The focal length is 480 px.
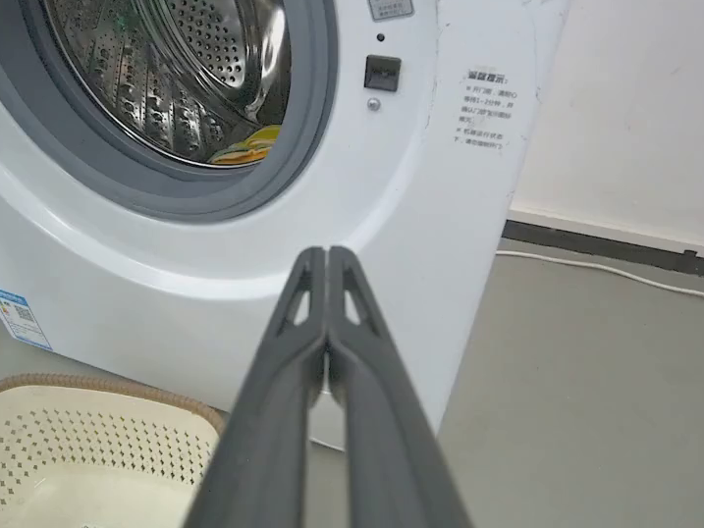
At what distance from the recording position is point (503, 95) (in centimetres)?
27.9

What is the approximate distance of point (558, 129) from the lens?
2.634 feet

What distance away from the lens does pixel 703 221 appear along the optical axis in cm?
83.2

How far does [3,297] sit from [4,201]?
0.631ft

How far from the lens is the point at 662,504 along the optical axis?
1.971 feet

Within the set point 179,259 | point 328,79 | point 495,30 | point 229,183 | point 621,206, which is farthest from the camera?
point 621,206

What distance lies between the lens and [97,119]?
0.48 m

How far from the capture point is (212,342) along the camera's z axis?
519mm

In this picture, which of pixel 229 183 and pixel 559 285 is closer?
pixel 229 183

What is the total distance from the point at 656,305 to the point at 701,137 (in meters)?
0.28

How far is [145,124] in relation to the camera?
55.7cm

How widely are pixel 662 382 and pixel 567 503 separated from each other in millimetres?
262

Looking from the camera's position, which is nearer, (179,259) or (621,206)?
(179,259)

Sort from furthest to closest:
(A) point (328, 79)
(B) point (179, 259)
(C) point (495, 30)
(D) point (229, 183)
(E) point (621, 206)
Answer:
(E) point (621, 206) → (B) point (179, 259) → (D) point (229, 183) → (A) point (328, 79) → (C) point (495, 30)

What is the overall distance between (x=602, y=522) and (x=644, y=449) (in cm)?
12.7

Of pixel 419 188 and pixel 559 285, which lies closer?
pixel 419 188

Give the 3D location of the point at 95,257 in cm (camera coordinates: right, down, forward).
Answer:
(-27.5, -0.7, 49.5)

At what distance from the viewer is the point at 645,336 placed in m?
0.79

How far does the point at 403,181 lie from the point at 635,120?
1.997ft

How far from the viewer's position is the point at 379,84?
1.028 ft

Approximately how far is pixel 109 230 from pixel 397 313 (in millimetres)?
310

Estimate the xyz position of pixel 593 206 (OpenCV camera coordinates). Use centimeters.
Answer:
(42.3, -10.3, 87.1)

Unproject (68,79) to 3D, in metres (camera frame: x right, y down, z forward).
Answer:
(-0.294, -0.191, 0.463)
